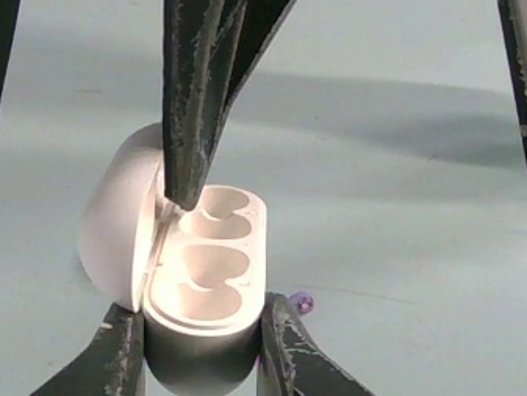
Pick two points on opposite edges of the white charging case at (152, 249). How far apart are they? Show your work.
Actual size ≈ 4.1 cm
Opposite edges: (89, 204), (255, 323)
Apparent size = √((255 − 89)² + (323 − 204)²) = 204 px
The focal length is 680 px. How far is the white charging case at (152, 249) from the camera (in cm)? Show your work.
Depth = focal length × actual size ÷ apparent size = 680 × 4.1 ÷ 204 = 13.7 cm
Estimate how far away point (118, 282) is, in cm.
12.8
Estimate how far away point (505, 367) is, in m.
0.453
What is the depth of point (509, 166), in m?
0.568
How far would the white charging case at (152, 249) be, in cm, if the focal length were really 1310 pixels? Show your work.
Depth = focal length × actual size ÷ apparent size = 1310 × 4.1 ÷ 204 = 26.3 cm
